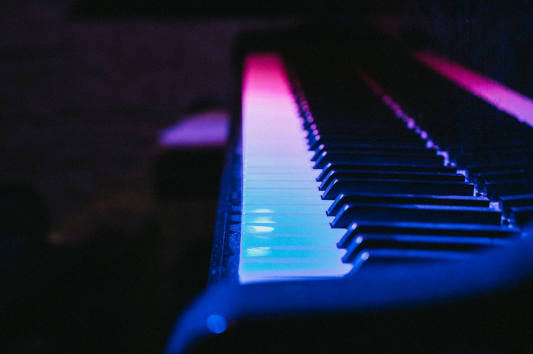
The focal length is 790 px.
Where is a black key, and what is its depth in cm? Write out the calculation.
Location: (426, 230)
Edges: (345, 233), (519, 230)
Apparent span = sqrt((519 - 345)^2 + (233 - 230)^2) = 174 px
Actual span ≈ 8.9 cm
Distance = focal length * actual span / apparent span = 790 * 8.9 / 174 = 40.4 cm
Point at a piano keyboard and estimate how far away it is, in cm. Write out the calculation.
Location: (347, 187)
Edges: (243, 149), (507, 243)
Apparent span = sqrt((507 - 243)^2 + (243 - 149)^2) = 280 px
Actual span ≈ 16.3 cm
Distance = focal length * actual span / apparent span = 790 * 16.3 / 280 = 46.0 cm
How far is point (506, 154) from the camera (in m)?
0.481
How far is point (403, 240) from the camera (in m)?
0.385
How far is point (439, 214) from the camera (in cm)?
42.1
